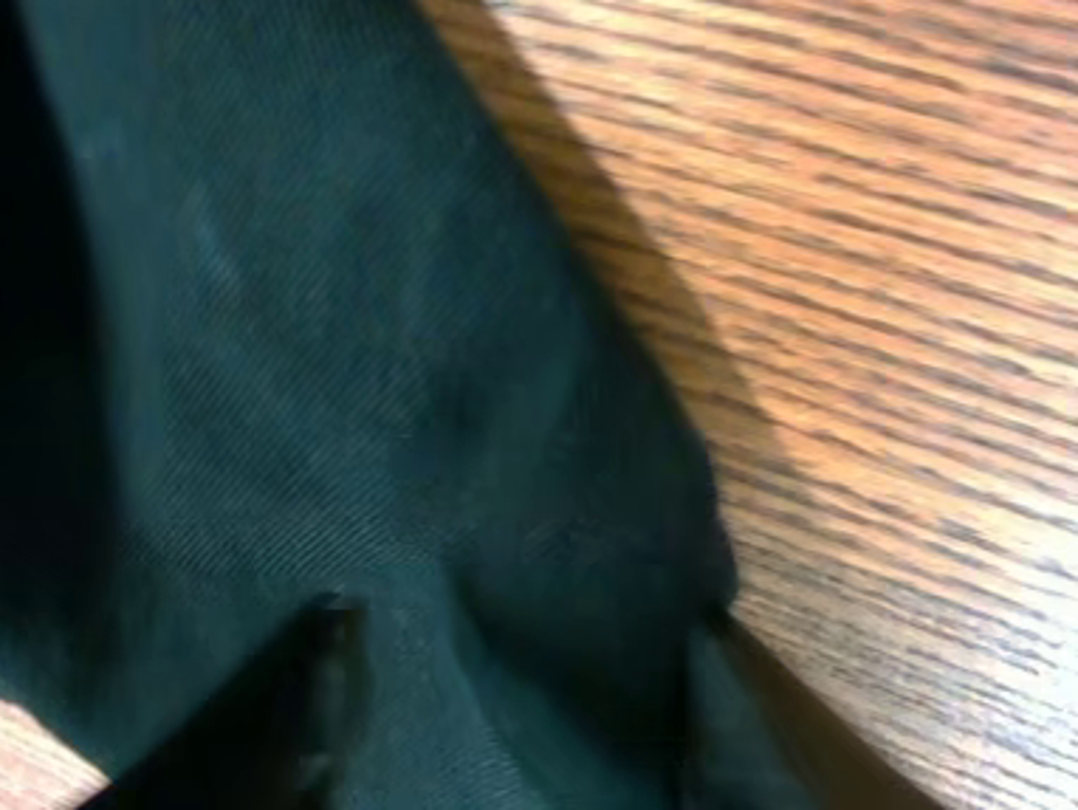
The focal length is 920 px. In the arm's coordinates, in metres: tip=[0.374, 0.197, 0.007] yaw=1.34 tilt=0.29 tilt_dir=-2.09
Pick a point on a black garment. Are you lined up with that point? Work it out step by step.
Black garment: at (134, 351)
Spot straight below the gripper: (543, 572)
Gap right in the image ≈ -0.054 m
Gap up in the image ≈ 0.020 m
Image right, in the arm's axes = (cos(yaw), sin(yaw)) = (cos(1.34), sin(1.34)) = (0.229, 0.973)
Image up, in the arm's axes = (-sin(yaw), cos(yaw)) = (-0.973, 0.229)
Move = gap right · image right + gap up · image up = -0.054 · (0.229, 0.973) + 0.020 · (-0.973, 0.229) = (-0.032, -0.048) m
Goal = tip + move = (0.374, 0.197) + (-0.032, -0.048) = (0.342, 0.149) m
Length of the move = √((-0.032)² + (-0.048)²) = 0.058 m
Lined up (within 0.02 m)? 0.058 ≥ 0.02, so no
